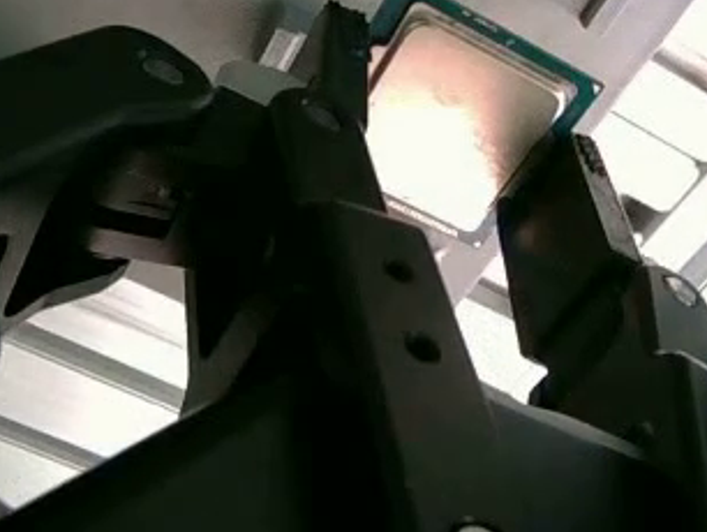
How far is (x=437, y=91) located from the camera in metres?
0.14

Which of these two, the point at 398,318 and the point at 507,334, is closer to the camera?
the point at 398,318

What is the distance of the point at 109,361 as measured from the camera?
271 mm

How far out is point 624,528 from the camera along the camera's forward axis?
0.08 m

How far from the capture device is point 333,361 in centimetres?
8.0

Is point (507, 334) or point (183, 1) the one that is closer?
point (183, 1)

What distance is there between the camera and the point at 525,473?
0.08 m

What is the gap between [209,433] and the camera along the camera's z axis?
0.243 feet

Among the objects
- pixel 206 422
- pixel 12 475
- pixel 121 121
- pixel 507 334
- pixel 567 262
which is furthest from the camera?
pixel 12 475

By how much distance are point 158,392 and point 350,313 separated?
20.7cm

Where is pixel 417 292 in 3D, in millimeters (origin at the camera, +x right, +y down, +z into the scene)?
(6, 2, 87)

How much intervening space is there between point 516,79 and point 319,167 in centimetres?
5.1

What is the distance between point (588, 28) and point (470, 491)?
0.13 metres

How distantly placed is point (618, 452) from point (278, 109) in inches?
2.16

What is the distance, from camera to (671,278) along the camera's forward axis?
0.399ft

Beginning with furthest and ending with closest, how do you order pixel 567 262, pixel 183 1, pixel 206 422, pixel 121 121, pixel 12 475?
pixel 12 475
pixel 183 1
pixel 567 262
pixel 121 121
pixel 206 422

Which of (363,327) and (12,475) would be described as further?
(12,475)

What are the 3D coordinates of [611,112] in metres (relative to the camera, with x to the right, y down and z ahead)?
(0.061, -0.036, 0.210)

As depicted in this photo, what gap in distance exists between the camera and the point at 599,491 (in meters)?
0.08

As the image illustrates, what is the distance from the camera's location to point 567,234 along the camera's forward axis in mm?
137

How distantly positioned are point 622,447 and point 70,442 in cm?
23.1

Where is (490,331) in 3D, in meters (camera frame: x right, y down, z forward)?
(0.038, 0.018, 0.254)

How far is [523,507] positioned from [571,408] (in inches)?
1.79
